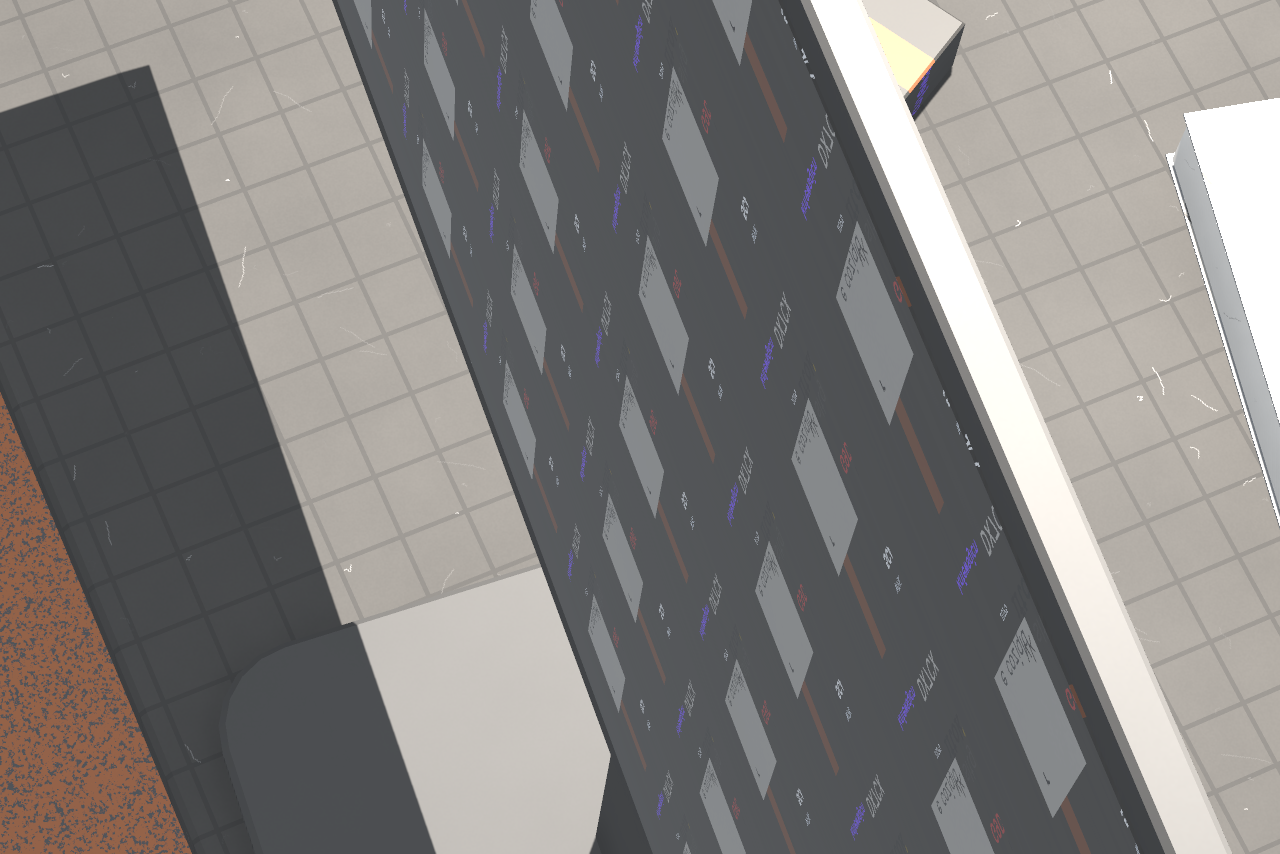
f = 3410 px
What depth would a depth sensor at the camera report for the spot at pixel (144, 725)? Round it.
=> Relative to the camera, the spot at pixel (144, 725) sits at a depth of 0.97 meters.
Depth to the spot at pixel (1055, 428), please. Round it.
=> The spot at pixel (1055, 428) lies at roughly 1.02 meters from the camera.
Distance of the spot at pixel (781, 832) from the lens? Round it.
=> The spot at pixel (781, 832) lies at roughly 0.65 meters from the camera.
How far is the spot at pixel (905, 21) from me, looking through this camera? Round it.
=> The spot at pixel (905, 21) lies at roughly 1.04 meters from the camera.
